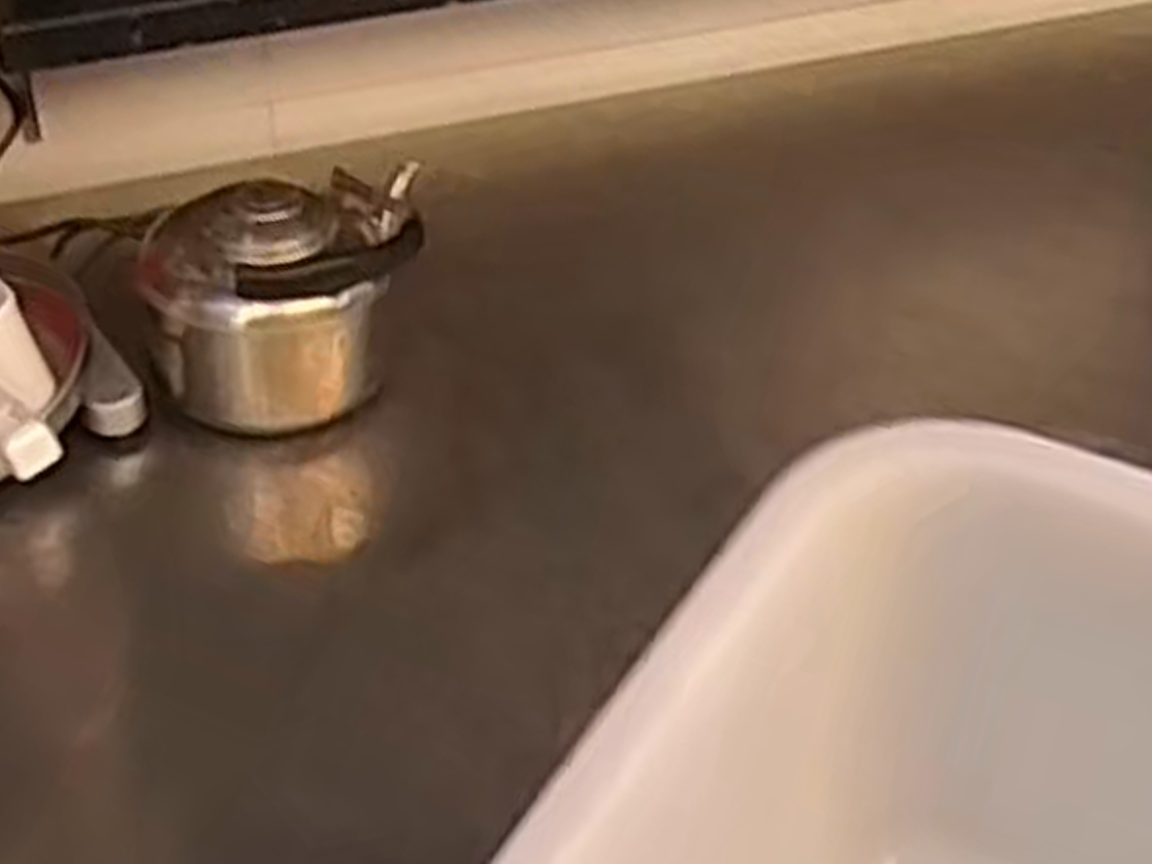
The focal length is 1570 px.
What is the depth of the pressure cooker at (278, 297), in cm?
102.5
